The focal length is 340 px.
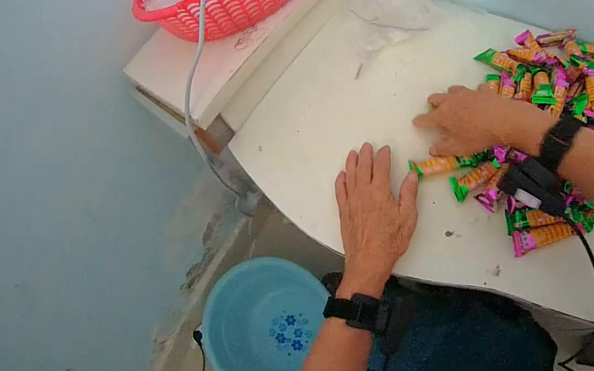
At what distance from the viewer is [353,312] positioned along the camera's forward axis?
0.325 meters

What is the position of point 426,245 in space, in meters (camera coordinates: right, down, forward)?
(0.147, 0.073, 0.375)

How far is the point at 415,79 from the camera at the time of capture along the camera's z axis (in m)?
0.468

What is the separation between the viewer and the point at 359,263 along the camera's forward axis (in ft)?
1.164

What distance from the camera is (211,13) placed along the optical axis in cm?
43.8

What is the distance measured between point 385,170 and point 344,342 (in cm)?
20.8

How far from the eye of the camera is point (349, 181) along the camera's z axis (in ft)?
1.383

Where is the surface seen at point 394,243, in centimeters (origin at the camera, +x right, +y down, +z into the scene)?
(10.2, 6.4, 35.5)

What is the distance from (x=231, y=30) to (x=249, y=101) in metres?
0.120

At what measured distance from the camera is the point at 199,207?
0.985m

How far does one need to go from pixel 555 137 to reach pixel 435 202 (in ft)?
0.575

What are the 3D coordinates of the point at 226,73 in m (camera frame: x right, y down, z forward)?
(-0.108, -0.155, 0.471)

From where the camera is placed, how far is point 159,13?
436 millimetres

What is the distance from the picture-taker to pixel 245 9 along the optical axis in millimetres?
451

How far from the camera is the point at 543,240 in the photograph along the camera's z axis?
306 mm
